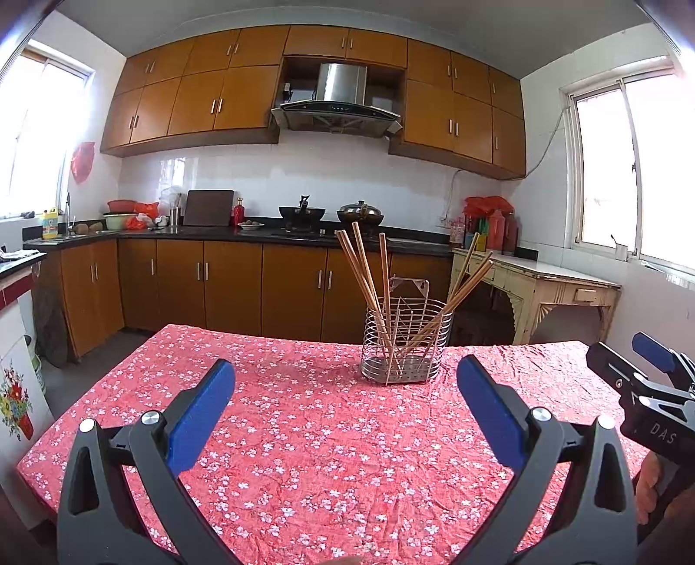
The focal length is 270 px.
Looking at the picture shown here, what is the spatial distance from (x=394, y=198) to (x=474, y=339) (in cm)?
123.6

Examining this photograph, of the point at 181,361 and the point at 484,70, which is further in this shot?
the point at 484,70

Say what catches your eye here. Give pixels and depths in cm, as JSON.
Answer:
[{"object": "range hood", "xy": [336, 101], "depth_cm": 136.8}, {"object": "red floral tablecloth", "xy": [329, 443], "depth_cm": 27.4}]

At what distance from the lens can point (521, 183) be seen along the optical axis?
68.57 inches

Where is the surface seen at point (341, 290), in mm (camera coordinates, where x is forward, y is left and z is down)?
(1532, 30, 48)

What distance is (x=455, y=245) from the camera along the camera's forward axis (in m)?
2.006

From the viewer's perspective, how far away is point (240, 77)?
1.326m

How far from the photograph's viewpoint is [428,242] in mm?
2063

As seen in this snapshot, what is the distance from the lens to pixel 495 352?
1.785 feet

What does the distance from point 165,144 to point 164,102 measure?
0.359 metres

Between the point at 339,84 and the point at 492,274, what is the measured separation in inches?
60.27

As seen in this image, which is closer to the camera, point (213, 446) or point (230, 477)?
point (230, 477)

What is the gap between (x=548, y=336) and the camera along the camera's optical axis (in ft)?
4.710

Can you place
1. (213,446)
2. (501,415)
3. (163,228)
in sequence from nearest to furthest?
(501,415)
(213,446)
(163,228)

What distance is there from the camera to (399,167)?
1927mm

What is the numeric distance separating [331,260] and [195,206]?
3.980ft

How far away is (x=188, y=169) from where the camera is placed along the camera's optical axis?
1.762 m

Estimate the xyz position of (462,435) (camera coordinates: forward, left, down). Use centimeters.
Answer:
(29.0, -15.4, 20.4)
